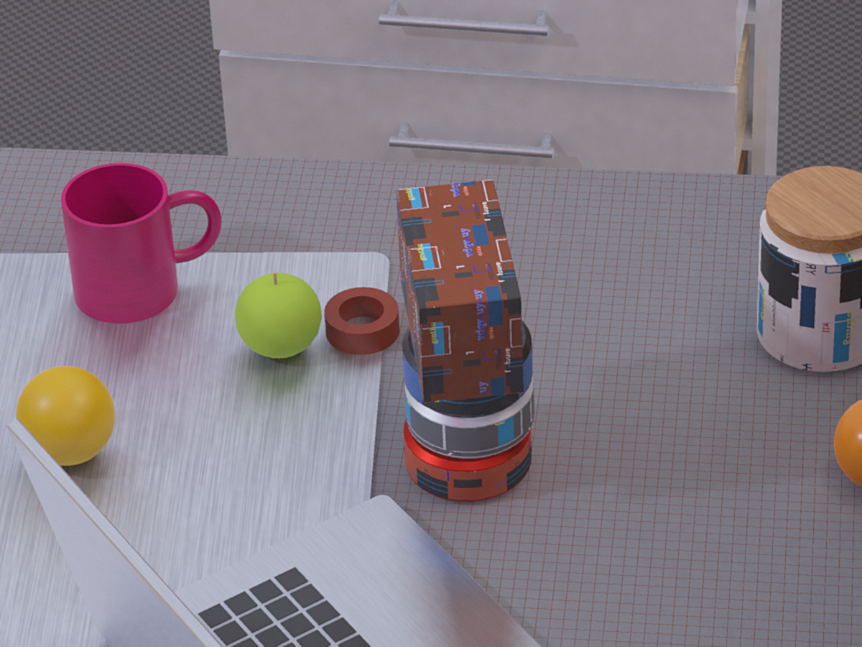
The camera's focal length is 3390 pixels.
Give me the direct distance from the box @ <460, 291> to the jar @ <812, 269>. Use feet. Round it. roughly 1 foot
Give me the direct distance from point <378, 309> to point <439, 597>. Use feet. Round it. roughly 1 foot
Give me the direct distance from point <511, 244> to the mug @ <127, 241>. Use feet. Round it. roughly 1 foot
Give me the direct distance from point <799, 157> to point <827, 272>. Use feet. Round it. roughly 6 feet
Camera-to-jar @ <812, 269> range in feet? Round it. roughly 7 feet
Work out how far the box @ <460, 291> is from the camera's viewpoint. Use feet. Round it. roughly 7 feet
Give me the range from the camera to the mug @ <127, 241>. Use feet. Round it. roughly 8 feet
